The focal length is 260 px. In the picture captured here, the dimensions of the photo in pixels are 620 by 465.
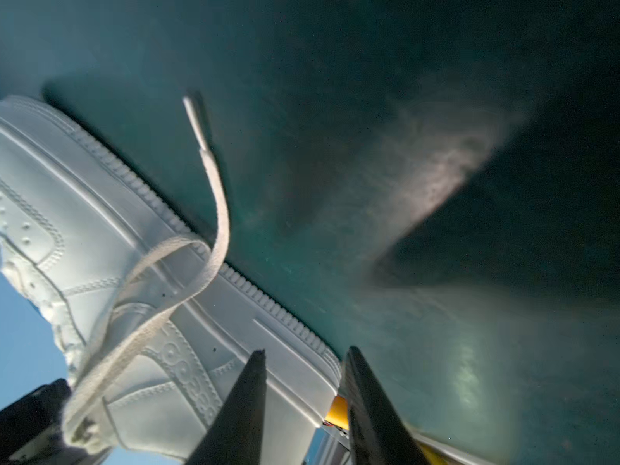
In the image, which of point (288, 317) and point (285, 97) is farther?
point (288, 317)

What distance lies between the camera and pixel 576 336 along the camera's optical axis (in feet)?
0.23

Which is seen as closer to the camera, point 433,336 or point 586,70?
point 586,70

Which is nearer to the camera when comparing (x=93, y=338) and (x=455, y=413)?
(x=93, y=338)

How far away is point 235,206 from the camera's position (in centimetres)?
11.9

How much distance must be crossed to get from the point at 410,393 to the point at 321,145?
0.523ft

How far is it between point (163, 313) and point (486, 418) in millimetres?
167

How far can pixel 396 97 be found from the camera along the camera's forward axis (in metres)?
0.05

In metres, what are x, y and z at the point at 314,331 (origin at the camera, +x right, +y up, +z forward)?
(0.003, -0.063, 0.185)

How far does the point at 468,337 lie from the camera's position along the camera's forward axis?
94mm

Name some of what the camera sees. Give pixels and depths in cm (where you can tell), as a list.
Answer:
- green mat (329,140): 6.6 cm
- lace (222,225)
- shoe (59,225): 13.0 cm

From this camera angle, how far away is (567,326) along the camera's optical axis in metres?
0.07

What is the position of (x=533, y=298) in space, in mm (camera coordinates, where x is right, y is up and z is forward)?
(55, -15, 68)

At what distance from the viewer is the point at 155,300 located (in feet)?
0.47

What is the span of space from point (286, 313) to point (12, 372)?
32.10 inches

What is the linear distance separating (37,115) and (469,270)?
218 millimetres

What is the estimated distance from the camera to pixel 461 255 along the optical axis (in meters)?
0.07

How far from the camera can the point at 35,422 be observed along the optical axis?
0.18 meters
